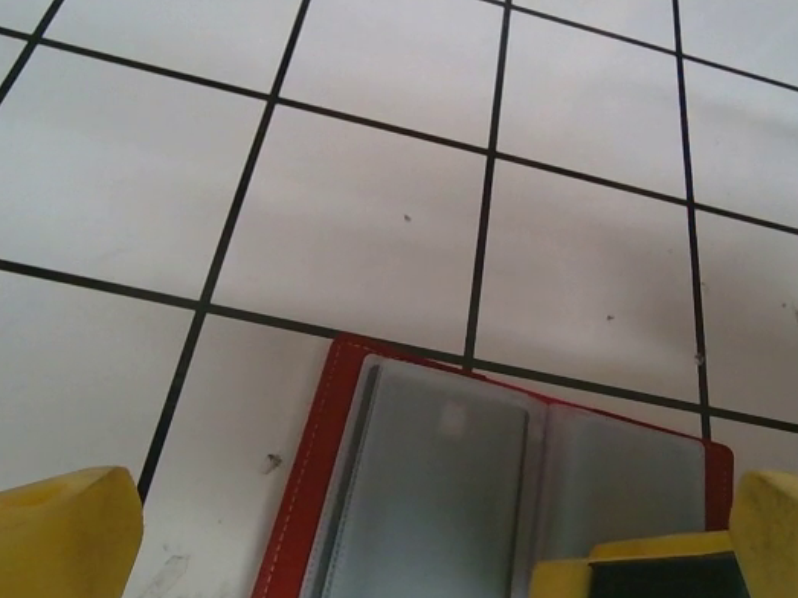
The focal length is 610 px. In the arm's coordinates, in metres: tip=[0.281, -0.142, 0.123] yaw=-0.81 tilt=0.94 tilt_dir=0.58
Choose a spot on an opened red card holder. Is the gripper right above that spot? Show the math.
Opened red card holder: pixel (446, 522)
Spot straight below the gripper: (349, 538)
Offset right in the image ≈ 0.032 m
Offset up in the image ≈ 0.006 m
Image right, in the arm's axes = (cos(yaw), sin(yaw)) = (cos(-0.81), sin(-0.81)) = (0.689, -0.724)
Image up, in the arm's axes = (-sin(yaw), cos(yaw)) = (0.724, 0.689)
Move = offset right × image right + offset up × image up = 0.032 × (0.689, -0.724) + 0.006 × (0.724, 0.689) = (0.026, -0.019) m
Goal = tip + move = (0.281, -0.142) + (0.026, -0.019) = (0.307, -0.161) m
Distance to move = √(0.026² + (-0.019)²) = 0.032 m
Lined up (within 0.02 m)? 0.032 ≥ 0.02, so no
